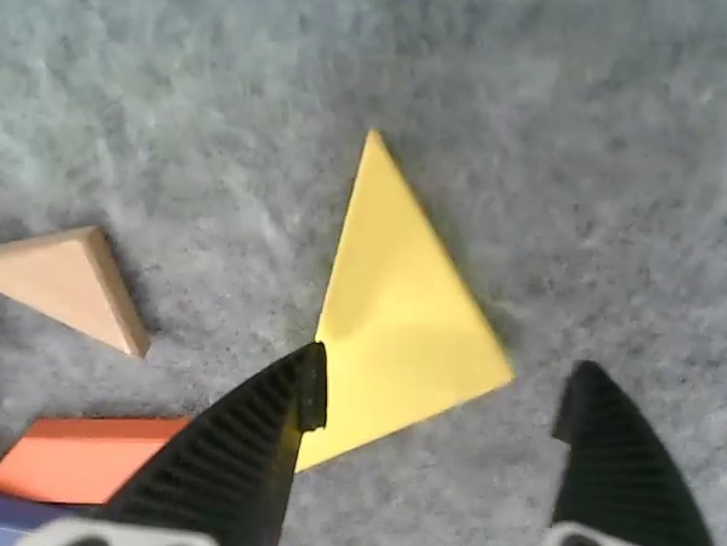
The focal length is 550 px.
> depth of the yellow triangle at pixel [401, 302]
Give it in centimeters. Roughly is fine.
14
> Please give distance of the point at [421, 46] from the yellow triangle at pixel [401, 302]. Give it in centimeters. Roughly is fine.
6
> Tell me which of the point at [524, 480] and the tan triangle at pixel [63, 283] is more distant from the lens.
point at [524, 480]
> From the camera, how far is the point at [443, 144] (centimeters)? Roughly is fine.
12
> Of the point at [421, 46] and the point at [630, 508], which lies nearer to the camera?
point at [630, 508]
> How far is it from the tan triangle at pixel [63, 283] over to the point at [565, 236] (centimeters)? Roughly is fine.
12
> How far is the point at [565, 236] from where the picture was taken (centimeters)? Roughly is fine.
13
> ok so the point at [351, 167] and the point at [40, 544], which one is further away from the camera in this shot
point at [351, 167]
